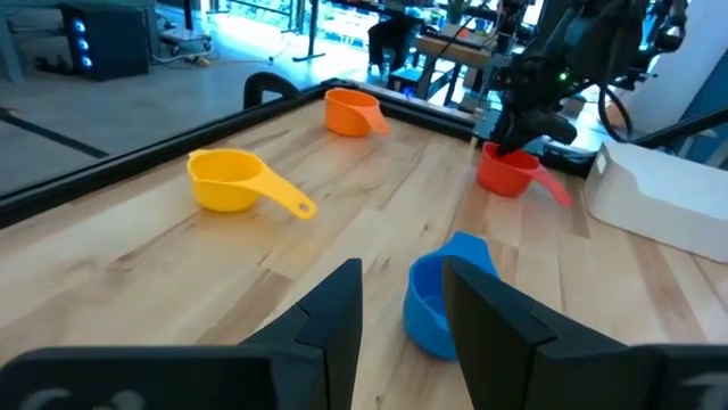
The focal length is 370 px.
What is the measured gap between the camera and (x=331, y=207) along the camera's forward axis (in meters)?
0.424

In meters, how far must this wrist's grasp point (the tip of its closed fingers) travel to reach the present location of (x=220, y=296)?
0.220

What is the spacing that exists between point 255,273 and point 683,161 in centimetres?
59.0

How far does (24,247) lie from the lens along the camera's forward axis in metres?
0.288

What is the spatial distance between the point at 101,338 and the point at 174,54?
455.2 centimetres

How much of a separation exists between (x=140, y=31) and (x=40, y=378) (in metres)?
4.191

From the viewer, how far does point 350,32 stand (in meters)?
4.710

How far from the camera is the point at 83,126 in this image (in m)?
2.381

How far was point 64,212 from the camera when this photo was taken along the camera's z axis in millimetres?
332

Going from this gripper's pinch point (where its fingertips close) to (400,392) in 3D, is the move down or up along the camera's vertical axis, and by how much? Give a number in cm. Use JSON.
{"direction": "down", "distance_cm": 10.3}

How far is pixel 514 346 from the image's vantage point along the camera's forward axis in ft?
0.211

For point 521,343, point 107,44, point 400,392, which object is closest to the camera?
point 521,343

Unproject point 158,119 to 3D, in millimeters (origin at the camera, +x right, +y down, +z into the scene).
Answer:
(-1548, -660, 2710)

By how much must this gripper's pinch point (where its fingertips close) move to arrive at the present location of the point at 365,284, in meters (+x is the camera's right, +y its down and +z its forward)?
(-0.012, 0.048, 0.216)

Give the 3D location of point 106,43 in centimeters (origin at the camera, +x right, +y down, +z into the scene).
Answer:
(-224.2, -140.8, 312.5)

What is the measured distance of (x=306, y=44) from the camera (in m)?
5.056

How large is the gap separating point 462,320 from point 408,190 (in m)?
0.410

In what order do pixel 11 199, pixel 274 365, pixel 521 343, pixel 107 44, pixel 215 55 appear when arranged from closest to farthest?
pixel 274 365 < pixel 521 343 < pixel 11 199 < pixel 107 44 < pixel 215 55

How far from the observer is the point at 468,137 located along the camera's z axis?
0.703 meters

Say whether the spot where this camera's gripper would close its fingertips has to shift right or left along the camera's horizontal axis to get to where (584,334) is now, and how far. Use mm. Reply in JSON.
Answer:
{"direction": "right", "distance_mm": 26}

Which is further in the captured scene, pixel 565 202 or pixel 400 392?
pixel 565 202

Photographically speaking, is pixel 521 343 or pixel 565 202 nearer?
pixel 521 343

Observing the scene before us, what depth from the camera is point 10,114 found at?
233.7 centimetres

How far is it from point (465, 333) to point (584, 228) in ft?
1.605

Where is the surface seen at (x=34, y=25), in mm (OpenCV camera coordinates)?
(-2839, -1555, 3116)

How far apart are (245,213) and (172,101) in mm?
3197

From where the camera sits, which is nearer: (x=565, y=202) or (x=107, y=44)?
(x=565, y=202)
